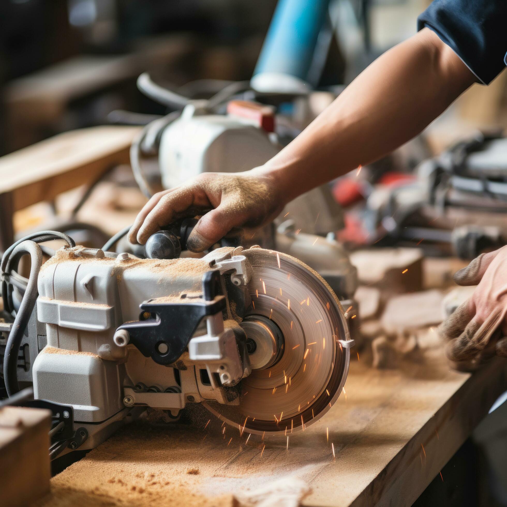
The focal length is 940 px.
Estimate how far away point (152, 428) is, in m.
1.019
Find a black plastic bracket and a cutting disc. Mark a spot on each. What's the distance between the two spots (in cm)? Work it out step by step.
Black plastic bracket: at (173, 322), depth ≈ 91.5 cm
Cutting disc: at (299, 348), depth ≈ 95.8 cm
Difference in the image plane ≈ 12.9 cm
Depth difference = 95.8 - 91.5 = 4.3 cm
Straight-line distance = √(difference in the image plane² + depth difference²) = √(12.9² + 4.3²) = 13.6 cm
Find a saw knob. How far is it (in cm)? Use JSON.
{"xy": [163, 246], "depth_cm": 99.8}
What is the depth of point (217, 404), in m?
0.983
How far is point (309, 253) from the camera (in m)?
1.234
